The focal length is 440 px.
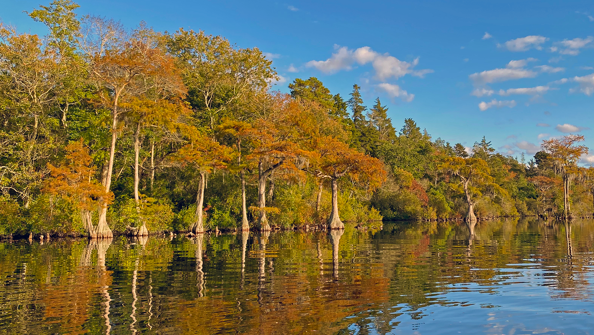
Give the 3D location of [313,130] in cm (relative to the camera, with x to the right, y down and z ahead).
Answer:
(178, -395, 4707)

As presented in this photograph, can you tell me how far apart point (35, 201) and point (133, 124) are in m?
9.73

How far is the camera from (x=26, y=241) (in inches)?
1319

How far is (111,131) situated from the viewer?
37670 millimetres

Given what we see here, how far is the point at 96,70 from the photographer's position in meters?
35.8

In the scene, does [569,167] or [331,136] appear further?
[569,167]

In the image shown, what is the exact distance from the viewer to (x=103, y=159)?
40920 mm

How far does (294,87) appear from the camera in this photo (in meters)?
75.5

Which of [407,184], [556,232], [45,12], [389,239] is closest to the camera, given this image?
[389,239]

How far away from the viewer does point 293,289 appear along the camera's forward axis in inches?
454

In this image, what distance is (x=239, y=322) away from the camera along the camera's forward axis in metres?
8.16

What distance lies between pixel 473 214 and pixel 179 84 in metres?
51.5

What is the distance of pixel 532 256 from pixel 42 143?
3626 cm

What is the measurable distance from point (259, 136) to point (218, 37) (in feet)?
68.4

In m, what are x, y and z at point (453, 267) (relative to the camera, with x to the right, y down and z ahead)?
(5.53, 3.53, 15.83)

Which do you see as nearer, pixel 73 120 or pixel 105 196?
pixel 105 196

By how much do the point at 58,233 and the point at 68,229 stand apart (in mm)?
902

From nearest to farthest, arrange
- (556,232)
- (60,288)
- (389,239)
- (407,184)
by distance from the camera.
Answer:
1. (60,288)
2. (389,239)
3. (556,232)
4. (407,184)

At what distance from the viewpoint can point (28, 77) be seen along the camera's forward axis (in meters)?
36.4

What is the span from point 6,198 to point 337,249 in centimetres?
2696

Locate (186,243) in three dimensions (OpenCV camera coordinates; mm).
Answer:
(-7474, 5112, 29997)

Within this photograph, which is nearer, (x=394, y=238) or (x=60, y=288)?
(x=60, y=288)

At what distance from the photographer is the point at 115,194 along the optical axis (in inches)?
1700
